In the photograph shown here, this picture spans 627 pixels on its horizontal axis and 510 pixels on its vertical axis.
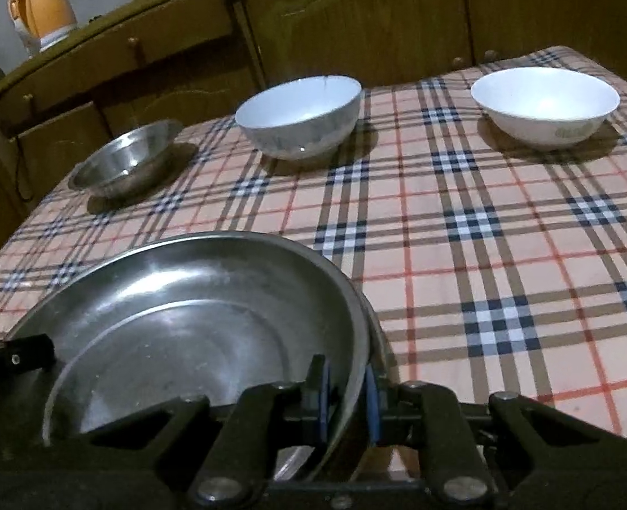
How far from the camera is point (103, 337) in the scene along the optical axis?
0.733 feet

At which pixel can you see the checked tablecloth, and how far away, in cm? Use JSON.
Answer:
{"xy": [566, 264], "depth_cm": 23.1}

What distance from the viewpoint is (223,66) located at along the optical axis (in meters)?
0.710

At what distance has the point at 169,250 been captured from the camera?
240 millimetres

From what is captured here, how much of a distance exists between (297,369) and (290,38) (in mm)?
636

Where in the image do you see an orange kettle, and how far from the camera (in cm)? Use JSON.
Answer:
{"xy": [40, 7], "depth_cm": 74.5}

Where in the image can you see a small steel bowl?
(126,164)

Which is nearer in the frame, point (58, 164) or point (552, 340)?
point (552, 340)

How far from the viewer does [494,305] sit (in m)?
0.224

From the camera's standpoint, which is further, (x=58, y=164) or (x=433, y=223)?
(x=58, y=164)

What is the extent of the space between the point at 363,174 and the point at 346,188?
2.7 cm

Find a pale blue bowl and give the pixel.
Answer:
(299, 119)

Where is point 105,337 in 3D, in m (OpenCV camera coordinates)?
(-0.123, 0.047, 0.224)

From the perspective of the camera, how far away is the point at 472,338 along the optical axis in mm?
212

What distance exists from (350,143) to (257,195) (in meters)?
0.115

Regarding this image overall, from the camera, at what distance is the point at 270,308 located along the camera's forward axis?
0.212 meters

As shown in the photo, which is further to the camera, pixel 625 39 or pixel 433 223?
pixel 625 39

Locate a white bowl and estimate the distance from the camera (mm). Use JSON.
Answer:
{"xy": [547, 108], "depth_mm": 371}

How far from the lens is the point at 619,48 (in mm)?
528

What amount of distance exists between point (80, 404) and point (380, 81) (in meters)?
0.661

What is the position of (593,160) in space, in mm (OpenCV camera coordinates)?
(247, -86, 307)

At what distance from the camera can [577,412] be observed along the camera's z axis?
0.525ft

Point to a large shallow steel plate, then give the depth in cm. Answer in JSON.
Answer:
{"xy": [182, 309], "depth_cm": 23.4}
